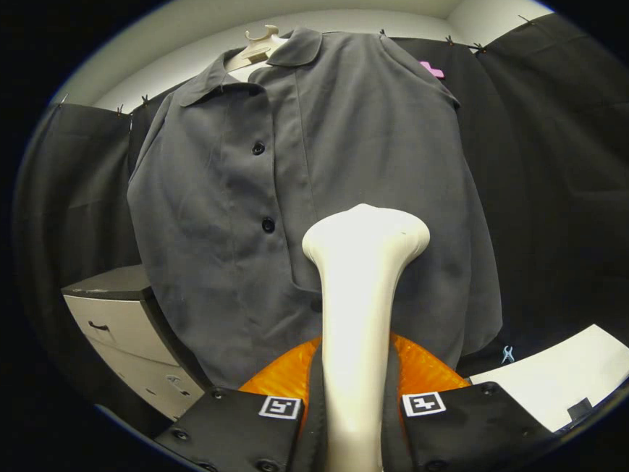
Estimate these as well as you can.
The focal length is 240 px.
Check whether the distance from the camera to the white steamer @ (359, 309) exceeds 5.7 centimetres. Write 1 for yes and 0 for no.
1

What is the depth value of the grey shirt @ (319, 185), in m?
Approximately 0.239 metres.

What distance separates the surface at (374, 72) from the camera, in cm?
Approximately 22.4 centimetres.

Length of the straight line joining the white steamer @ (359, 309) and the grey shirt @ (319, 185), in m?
Approximately 0.163 metres.

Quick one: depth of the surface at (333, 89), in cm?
Approximately 23.9 centimetres.

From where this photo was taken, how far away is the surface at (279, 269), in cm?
Approximately 24.8 centimetres.

